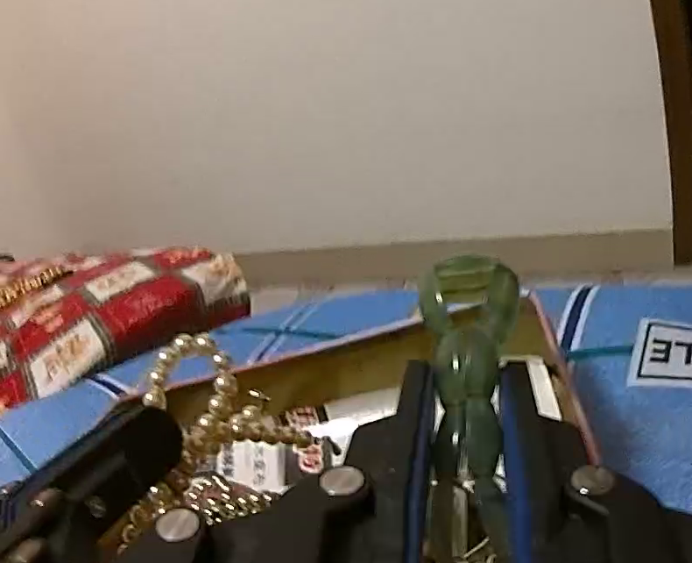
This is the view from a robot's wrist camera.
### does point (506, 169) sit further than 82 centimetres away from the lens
Yes.

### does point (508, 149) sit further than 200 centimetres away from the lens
No.

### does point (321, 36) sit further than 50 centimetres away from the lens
Yes.

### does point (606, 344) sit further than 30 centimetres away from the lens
No.

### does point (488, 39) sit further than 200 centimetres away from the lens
No.

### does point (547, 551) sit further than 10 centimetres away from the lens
No.

